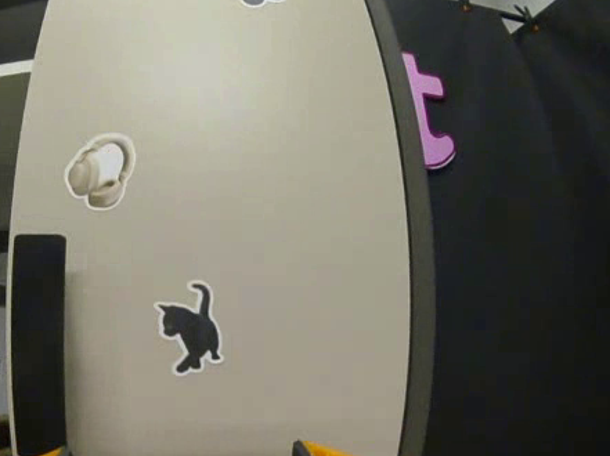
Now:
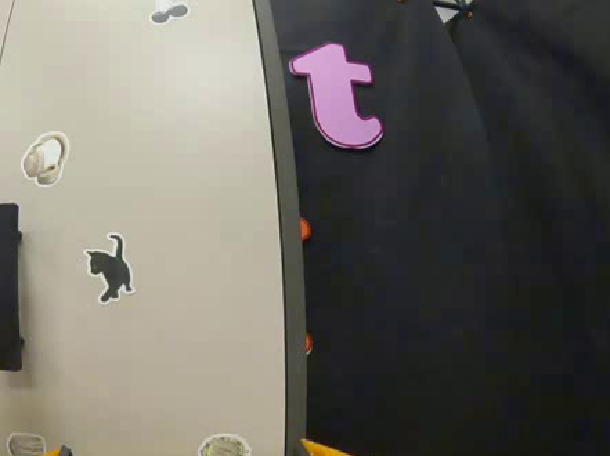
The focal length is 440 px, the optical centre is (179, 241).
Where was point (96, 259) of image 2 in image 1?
[171, 315]
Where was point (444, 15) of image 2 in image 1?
[510, 28]
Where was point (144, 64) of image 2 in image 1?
[236, 54]
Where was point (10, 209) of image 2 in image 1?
[53, 243]
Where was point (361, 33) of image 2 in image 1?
[429, 44]
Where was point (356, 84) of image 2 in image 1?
[428, 98]
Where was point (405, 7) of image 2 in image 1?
[471, 18]
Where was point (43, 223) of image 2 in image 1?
[98, 260]
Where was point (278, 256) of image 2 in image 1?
[406, 312]
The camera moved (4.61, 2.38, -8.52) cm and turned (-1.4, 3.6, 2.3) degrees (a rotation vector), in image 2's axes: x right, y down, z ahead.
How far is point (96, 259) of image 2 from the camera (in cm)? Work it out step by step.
Match in image 1: (171, 315)
Lens distortion: too large to triangulate
Depth ~ 33.8 cm
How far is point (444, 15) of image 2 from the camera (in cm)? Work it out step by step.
Match in image 1: (510, 28)
Lens distortion: too large to triangulate
Depth ~ 82.9 cm
